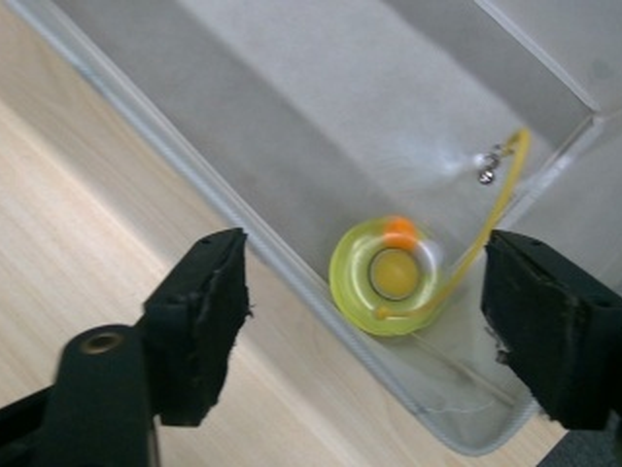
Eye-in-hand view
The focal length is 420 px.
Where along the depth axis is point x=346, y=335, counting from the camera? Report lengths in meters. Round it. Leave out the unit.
0.16
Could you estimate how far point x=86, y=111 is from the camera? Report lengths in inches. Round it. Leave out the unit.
15
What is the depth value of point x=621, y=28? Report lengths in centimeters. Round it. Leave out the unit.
28
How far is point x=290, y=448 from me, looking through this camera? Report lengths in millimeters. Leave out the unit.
353
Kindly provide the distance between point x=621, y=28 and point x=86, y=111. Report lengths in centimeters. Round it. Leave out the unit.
43
